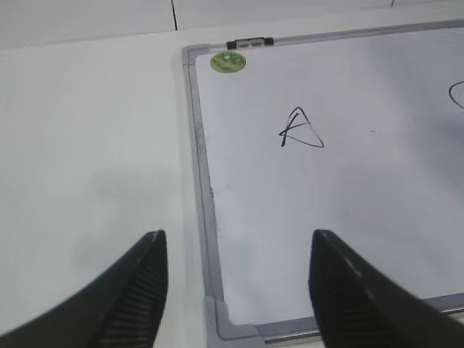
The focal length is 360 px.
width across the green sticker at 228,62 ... 44 mm
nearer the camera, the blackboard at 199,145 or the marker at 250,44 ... the blackboard
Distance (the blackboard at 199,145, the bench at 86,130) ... 127 mm
